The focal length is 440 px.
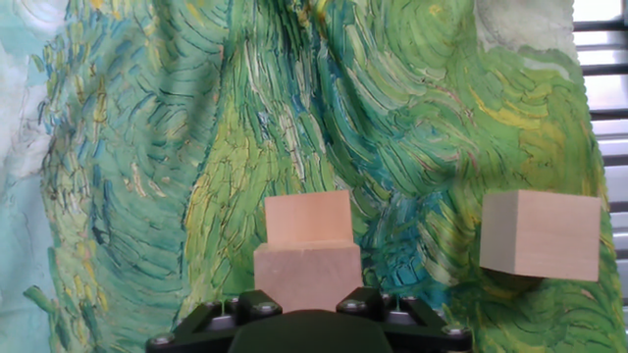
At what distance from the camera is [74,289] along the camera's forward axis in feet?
1.101

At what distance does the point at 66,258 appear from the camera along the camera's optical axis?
1.107 feet

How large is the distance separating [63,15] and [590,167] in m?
0.447

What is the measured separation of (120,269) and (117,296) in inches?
0.80

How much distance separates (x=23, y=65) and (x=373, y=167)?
287mm

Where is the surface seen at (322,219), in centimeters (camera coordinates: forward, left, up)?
(29.5, -0.3, -3.2)

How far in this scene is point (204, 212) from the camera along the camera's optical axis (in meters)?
0.348

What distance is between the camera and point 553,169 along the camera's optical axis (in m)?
0.363

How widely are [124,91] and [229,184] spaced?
111 mm

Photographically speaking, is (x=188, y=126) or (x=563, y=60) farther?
(x=563, y=60)

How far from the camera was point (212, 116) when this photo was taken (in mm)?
356

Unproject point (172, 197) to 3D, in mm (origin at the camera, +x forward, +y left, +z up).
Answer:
(347, 114, -20)

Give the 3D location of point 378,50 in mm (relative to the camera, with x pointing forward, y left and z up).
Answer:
(371, -51, 101)

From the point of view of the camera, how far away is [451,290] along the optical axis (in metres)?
0.350

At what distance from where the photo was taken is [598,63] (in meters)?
0.386

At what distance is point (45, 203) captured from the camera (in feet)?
1.115

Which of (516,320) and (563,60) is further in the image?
(563,60)

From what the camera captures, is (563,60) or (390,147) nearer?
(390,147)

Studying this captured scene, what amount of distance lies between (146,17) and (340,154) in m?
0.190

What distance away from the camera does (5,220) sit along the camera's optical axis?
33.6 centimetres

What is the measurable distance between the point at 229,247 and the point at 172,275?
47 mm
